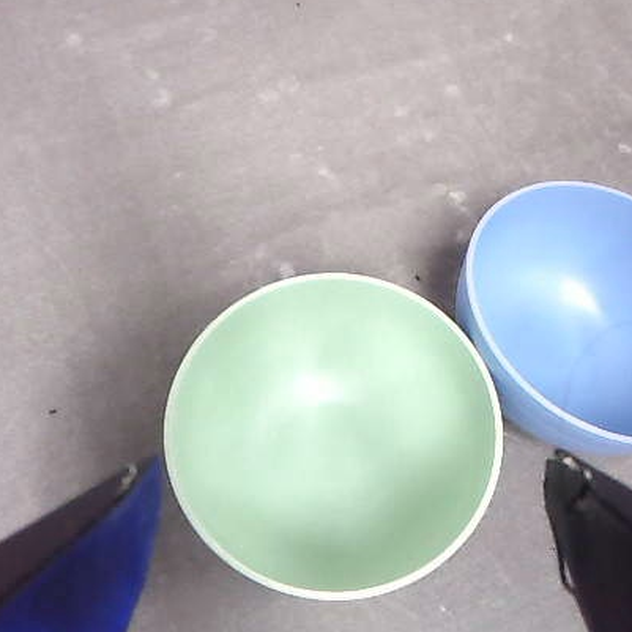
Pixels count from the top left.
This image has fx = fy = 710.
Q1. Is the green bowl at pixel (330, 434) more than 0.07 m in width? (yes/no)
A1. Yes.

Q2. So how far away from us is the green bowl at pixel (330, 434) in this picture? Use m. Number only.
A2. 0.399

